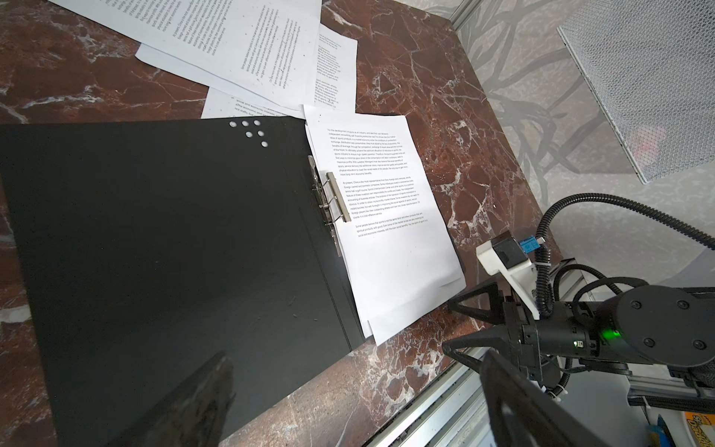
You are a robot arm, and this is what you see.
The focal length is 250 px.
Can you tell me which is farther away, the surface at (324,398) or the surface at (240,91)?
The surface at (240,91).
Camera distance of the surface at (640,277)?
Approximately 569 mm.
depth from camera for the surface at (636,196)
Approximately 551 mm.
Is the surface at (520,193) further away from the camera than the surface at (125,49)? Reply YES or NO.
YES.
